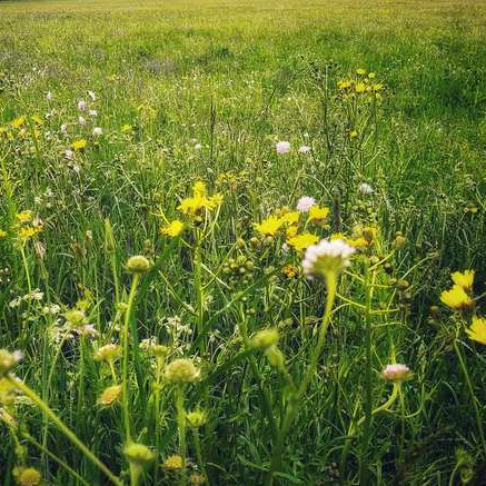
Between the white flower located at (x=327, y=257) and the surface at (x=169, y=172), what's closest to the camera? white flower located at (x=327, y=257)
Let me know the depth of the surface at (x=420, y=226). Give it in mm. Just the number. 350
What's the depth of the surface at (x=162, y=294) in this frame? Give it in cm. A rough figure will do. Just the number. 34
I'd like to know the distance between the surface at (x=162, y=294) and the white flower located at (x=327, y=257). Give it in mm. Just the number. 101
